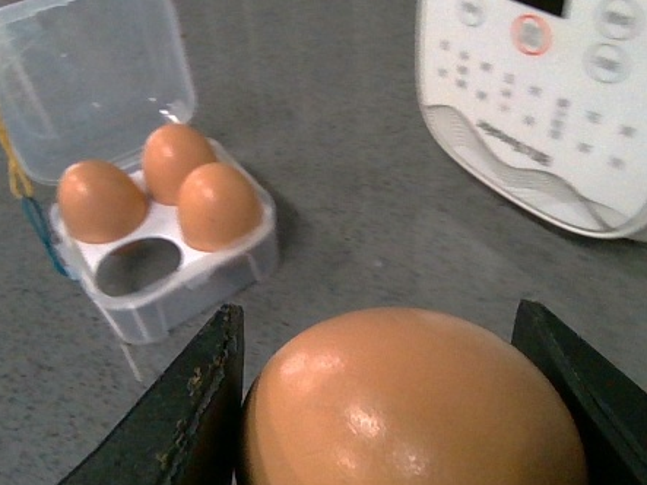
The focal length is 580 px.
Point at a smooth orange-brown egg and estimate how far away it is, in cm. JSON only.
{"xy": [397, 419], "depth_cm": 7.0}
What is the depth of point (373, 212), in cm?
34.4
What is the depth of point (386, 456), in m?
0.068
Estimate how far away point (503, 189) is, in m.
0.310
